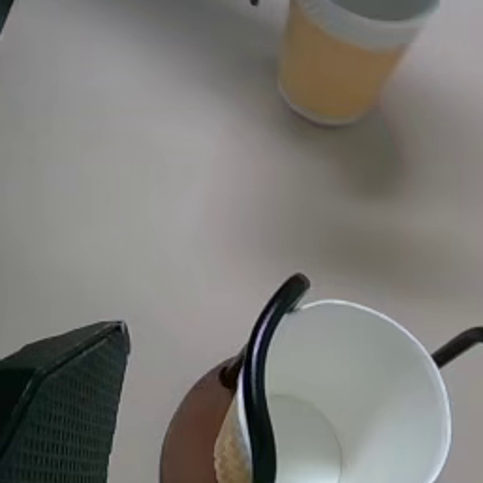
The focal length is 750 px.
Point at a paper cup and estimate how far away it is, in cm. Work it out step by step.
Pixel: (350, 29)
Opposite edges: (289, 11), (417, 33)
Size in pixels = sqrt((417 - 289)^2 + (33 - 11)^2) = 130 px
True size ≈ 6.0 cm
Depth = focal length * true size / size in pixels = 750 * 6.0 / 130 = 34.6 cm
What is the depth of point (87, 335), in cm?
9.3
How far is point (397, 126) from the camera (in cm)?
41.1
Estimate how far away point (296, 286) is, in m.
0.209
